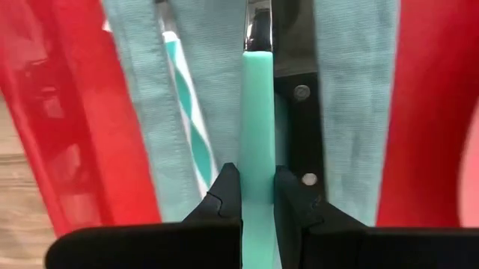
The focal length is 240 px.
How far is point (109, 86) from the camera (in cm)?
12.6
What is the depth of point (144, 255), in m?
0.036
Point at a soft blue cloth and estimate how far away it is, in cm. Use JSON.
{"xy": [356, 22], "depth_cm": 10.5}
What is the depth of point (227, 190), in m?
0.080
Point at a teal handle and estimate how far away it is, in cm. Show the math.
Location: (257, 161)
Edge pixels: (239, 160), (274, 160)
Size in the image = 274 - 239 = 35 px
True size ≈ 1.4 cm
Distance = focal length · true size / size in the image = 240 · 1.4 / 35 = 9.6 cm
